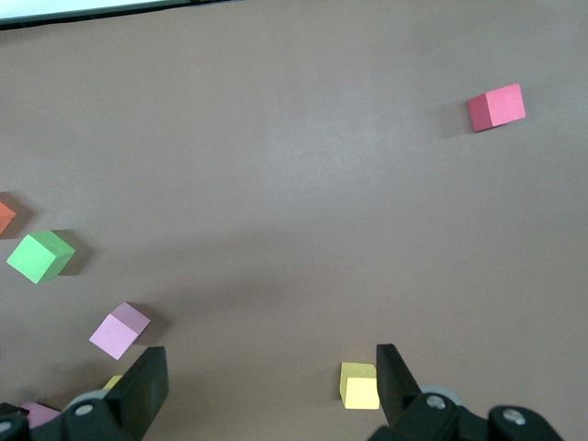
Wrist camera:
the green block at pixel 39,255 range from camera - 58 centimeters
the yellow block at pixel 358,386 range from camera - 63 centimeters
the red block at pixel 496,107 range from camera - 60 centimeters
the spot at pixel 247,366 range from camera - 68 centimeters
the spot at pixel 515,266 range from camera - 69 centimeters
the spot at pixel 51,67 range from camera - 61 centimeters
